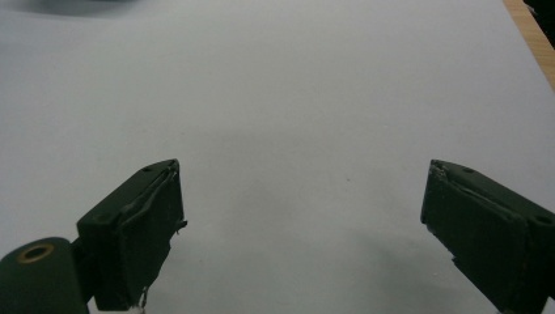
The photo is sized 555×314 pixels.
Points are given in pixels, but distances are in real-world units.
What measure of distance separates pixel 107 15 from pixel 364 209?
26.9 centimetres

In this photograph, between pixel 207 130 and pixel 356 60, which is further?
pixel 356 60

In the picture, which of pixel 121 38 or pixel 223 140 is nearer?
pixel 223 140

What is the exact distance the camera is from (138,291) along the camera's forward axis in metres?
0.07

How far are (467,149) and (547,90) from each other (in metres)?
0.08

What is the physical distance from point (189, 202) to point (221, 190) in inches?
0.64

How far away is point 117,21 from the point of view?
0.24m

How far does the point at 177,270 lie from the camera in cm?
11.7

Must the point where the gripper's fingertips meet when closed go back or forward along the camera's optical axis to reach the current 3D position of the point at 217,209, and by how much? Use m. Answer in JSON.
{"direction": "forward", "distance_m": 0.022}

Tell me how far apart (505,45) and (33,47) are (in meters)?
0.36

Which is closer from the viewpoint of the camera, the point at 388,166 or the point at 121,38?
the point at 388,166

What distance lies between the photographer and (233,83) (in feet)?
0.62

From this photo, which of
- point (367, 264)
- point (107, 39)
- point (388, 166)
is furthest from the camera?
point (107, 39)

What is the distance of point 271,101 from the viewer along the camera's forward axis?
178 mm

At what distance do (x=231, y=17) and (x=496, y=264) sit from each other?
244 mm

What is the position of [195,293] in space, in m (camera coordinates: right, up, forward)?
(-0.032, -0.054, 0.112)

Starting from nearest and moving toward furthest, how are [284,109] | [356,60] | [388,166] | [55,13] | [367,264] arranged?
[367,264] → [388,166] → [284,109] → [356,60] → [55,13]

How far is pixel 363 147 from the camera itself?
0.16 meters

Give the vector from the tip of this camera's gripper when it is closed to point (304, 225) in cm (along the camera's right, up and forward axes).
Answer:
(0.4, -2.5, 1.7)

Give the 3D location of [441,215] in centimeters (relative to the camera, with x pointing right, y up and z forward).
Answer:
(4.9, -1.7, 8.4)

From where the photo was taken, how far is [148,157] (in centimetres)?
15.3

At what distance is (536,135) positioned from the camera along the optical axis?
15.8 cm

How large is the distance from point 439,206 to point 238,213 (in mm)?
83

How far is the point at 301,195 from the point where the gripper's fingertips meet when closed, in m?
0.03

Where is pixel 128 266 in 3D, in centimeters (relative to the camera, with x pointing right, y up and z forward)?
(-3.2, -2.4, 6.2)

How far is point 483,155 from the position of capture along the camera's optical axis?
0.15m

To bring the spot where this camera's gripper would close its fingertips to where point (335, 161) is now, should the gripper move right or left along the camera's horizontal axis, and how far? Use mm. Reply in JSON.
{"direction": "right", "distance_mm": 22}
